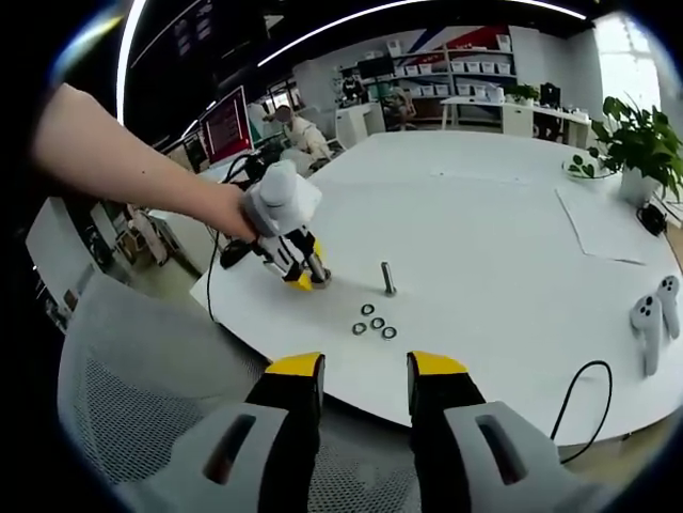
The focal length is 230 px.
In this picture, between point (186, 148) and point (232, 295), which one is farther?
point (186, 148)

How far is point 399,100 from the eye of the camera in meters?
3.926

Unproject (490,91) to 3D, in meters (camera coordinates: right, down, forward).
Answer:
(1.910, -2.355, 2.186)

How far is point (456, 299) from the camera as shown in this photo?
287mm

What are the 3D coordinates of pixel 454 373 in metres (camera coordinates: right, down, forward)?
(0.041, 0.050, 0.080)

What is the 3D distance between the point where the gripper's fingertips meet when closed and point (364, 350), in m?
0.155

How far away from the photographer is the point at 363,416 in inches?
8.13

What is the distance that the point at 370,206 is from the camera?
0.528 metres

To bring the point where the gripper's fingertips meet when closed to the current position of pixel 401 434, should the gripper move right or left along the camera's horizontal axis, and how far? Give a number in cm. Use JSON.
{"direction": "right", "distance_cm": 3.5}

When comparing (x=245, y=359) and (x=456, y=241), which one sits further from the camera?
(x=456, y=241)

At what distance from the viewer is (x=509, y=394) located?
171 millimetres

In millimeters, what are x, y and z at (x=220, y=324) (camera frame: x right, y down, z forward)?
(-266, 135, 364)

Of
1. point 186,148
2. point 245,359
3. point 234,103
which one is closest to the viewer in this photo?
point 245,359

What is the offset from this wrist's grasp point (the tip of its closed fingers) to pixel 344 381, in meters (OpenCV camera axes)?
(-0.028, 0.097, 0.115)

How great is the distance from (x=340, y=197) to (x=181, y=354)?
0.558 meters

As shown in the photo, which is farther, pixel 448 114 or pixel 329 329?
pixel 448 114

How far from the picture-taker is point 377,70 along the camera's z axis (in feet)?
9.937

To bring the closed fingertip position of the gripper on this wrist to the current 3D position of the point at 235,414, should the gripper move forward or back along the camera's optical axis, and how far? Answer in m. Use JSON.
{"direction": "back", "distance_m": 0.076}

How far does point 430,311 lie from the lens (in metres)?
0.286

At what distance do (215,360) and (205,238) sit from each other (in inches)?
76.25

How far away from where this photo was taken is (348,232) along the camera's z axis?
1.544 feet

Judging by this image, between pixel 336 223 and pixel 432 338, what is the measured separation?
1.106 ft

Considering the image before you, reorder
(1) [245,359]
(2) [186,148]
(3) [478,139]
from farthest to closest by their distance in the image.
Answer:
(2) [186,148] > (3) [478,139] > (1) [245,359]

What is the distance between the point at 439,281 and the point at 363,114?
4256 millimetres

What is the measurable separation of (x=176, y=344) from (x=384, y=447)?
18.00 inches

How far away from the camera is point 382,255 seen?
391mm

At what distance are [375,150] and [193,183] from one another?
2.714 ft
